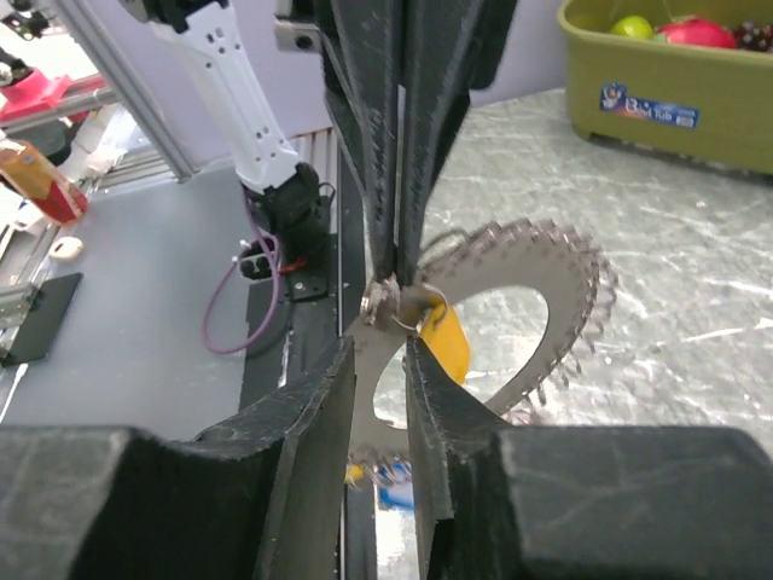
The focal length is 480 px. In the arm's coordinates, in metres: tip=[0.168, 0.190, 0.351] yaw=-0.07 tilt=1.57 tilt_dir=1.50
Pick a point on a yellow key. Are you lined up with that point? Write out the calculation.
Yellow key: at (441, 332)
Going straight down, the gripper lands at: (474, 556)
Gap right in the image ≈ 0.018 m (measured in the arm's xy plane; from this camera angle, the point appears left of the landing spot)
Gap up in the image ≈ 0.015 m
Image right, in the arm's axes = (cos(yaw), sin(yaw)) = (cos(-0.07), sin(-0.07)) = (0.998, -0.070)
Image up, in the arm's axes = (-sin(yaw), cos(yaw)) = (0.070, 0.998)
Move = gap right × image right + gap up × image up = 0.018 × (0.998, -0.070) + 0.015 × (0.070, 0.998) = (0.019, 0.014) m
Goal = tip + move = (0.168, 0.190) + (0.019, 0.014) = (0.187, 0.204) m
Distance to move = √(0.019² + 0.014²) = 0.024 m
Lined up (within 0.02 m)? 0.024 ≥ 0.02, so no
